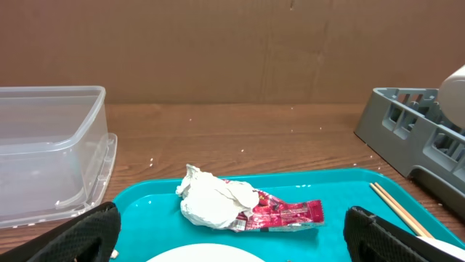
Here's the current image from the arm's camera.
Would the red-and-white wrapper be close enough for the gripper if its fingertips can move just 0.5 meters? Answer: Yep
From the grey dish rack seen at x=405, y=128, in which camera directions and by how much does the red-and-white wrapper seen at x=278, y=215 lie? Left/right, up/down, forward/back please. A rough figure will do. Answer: Left 0.25 meters, down 0.11 meters and back 0.13 meters
